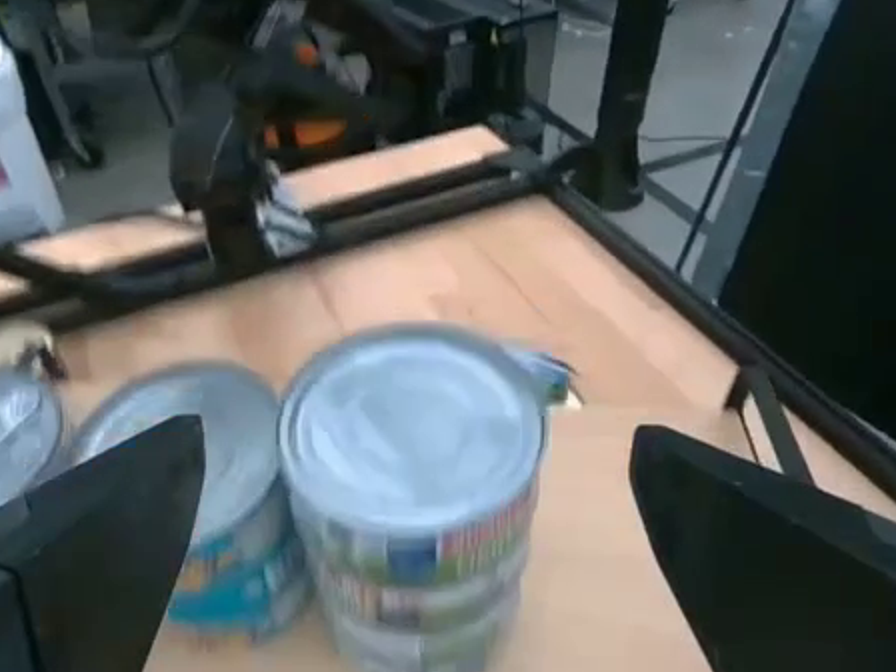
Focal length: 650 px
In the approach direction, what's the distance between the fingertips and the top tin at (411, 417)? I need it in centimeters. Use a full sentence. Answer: Along the tool axis, the top tin at (411, 417) sits beyond the tool tip by 8.6 centimeters.
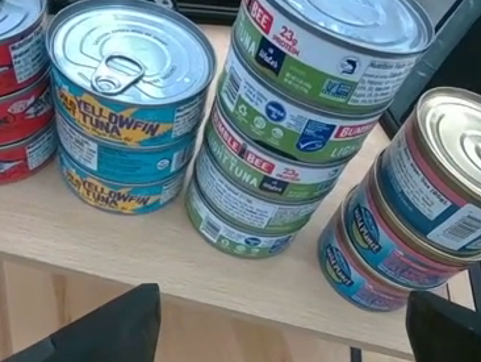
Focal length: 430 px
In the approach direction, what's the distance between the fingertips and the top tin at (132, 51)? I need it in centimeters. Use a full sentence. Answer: Along the tool axis, the top tin at (132, 51) sits beyond the tool tip by 14.8 centimeters.
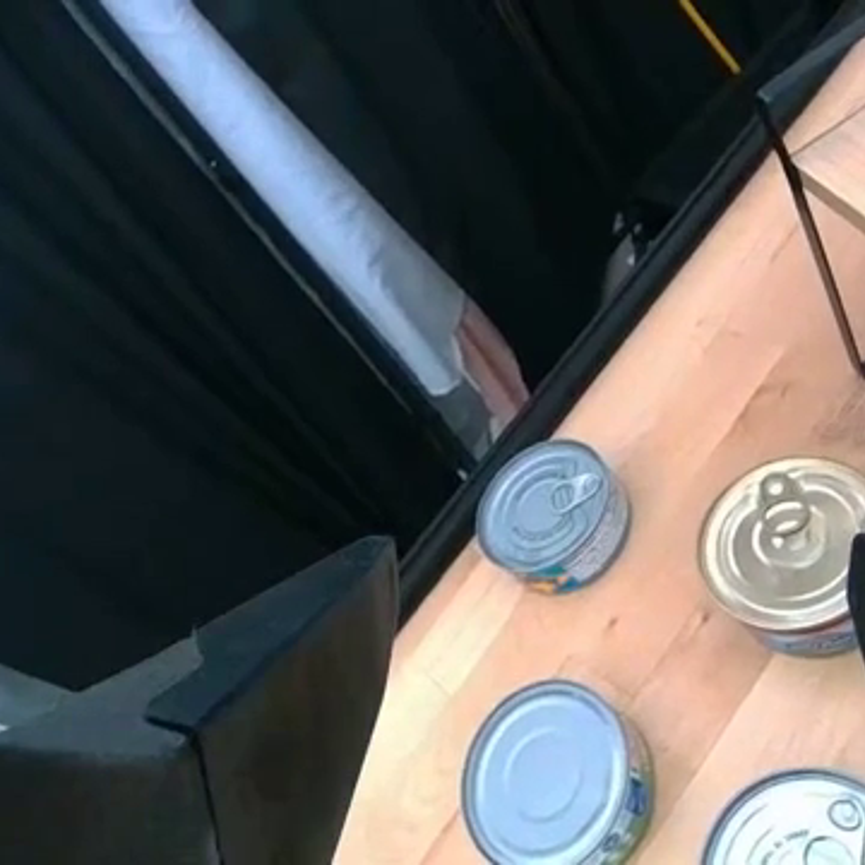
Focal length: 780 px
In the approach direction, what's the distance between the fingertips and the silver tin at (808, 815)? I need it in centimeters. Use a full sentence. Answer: Along the tool axis, the silver tin at (808, 815) sits beyond the tool tip by 13.2 centimeters.
